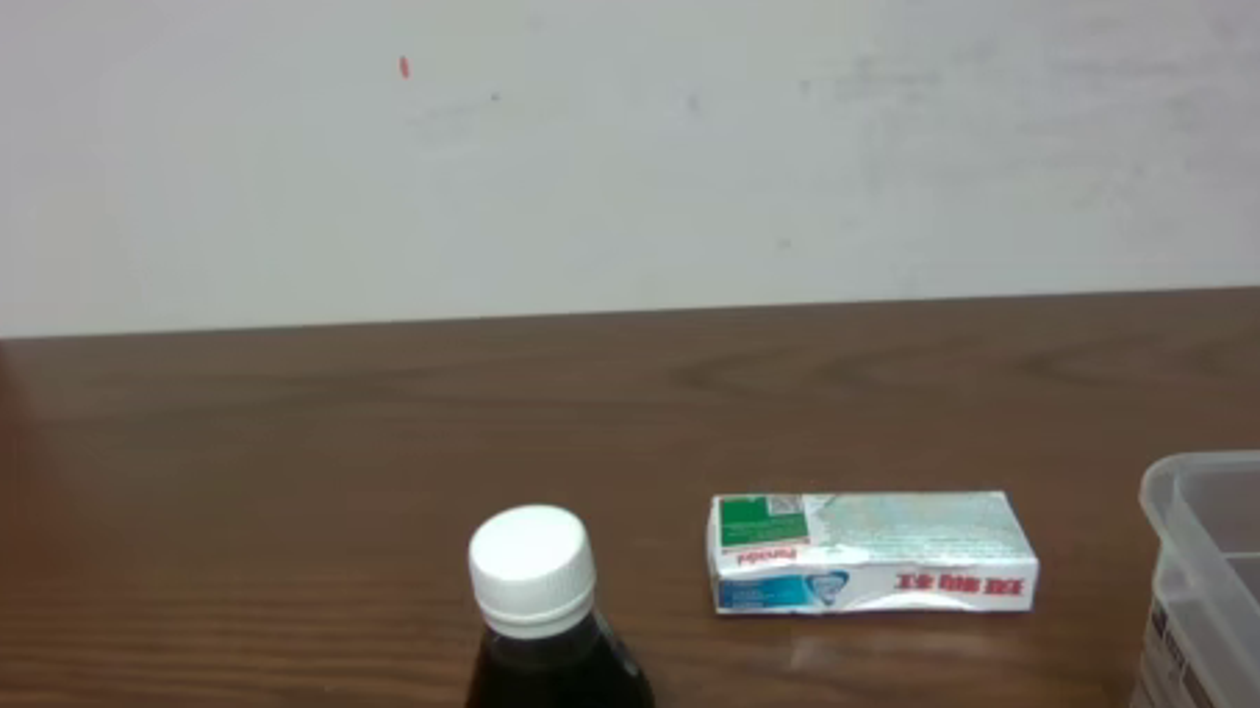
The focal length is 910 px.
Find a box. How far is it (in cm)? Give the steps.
Position in the image: (853, 553)
Edges: (709, 552), (1031, 552)
Size in the image = 1031 - 709 = 322 px
True size ≈ 11.9 cm
Distance from the camera = focal length * true size / size in the image = 910 * 11.9 / 322 = 33.6 cm
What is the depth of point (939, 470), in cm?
42.9
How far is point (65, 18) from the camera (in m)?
0.531
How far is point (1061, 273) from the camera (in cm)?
57.7
